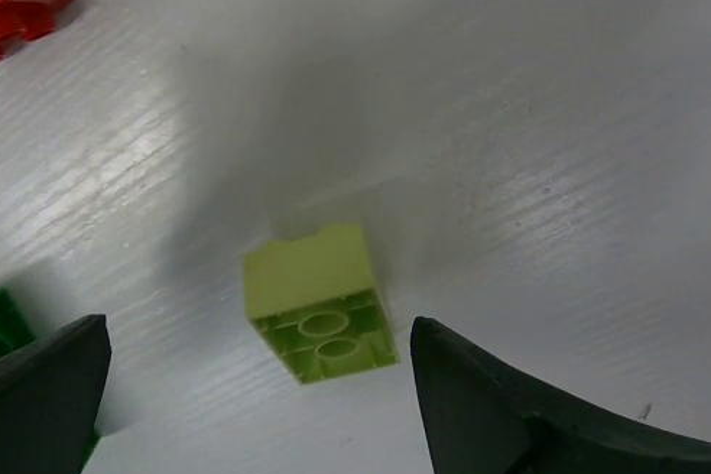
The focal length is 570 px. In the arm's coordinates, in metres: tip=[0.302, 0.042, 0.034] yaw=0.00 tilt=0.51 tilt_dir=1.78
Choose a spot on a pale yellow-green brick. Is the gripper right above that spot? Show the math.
Pale yellow-green brick: pixel (318, 304)
Going straight down, the gripper lands at: (257, 331)
Offset right in the picture ≈ 0.016 m
Offset up in the picture ≈ 0.012 m
Picture right, in the arm's axes = (cos(yaw), sin(yaw)) = (cos(0.00), sin(0.00)) = (1.000, 0.000)
Picture up, in the arm's axes = (-sin(yaw), cos(yaw)) = (0.000, 1.000)
Move = offset right * picture right + offset up * picture up = 0.016 * (1.000, 0.000) + 0.012 * (0.000, 1.000) = (0.016, 0.012) m
Target = tip + move = (0.302, 0.042) + (0.016, 0.012) = (0.318, 0.054) m
Length of the move = sqrt(0.016^2 + 0.012^2) = 0.02000 m
Lined up (within 0.02 m)? 0.02000 >= 0.02, so no
